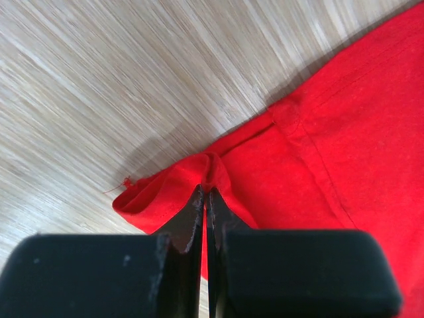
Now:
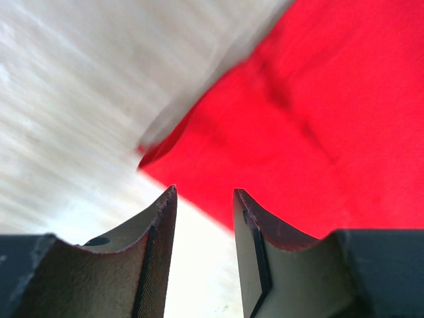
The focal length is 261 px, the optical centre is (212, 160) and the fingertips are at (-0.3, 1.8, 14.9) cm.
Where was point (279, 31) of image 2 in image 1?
[299, 95]
